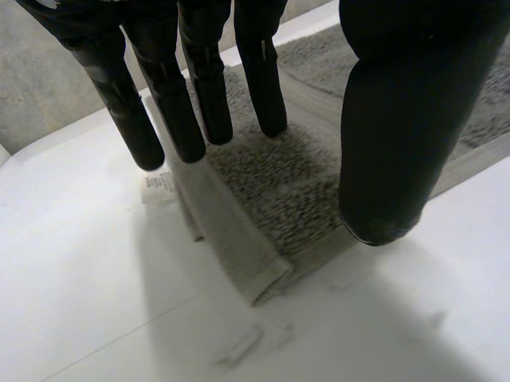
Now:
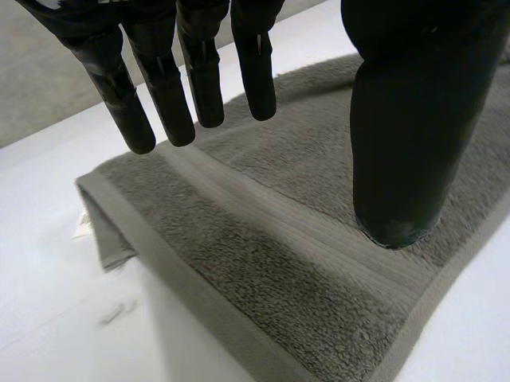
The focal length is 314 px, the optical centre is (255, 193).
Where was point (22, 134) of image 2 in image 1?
[90, 109]
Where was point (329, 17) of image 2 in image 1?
out of view
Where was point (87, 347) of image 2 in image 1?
out of view
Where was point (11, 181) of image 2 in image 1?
[75, 150]
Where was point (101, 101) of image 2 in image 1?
hidden
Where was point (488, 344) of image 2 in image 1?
out of view
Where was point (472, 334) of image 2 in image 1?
out of view
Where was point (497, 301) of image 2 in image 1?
out of view
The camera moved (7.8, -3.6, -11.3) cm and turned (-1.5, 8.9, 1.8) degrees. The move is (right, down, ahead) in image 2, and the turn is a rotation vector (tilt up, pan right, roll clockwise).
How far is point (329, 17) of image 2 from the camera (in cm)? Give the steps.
In image 1: out of view, so can't triangulate
Depth by eye ≈ 67.1 cm
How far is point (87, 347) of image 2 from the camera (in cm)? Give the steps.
In image 1: out of view, so can't triangulate
Depth by eye ≈ 19.4 cm
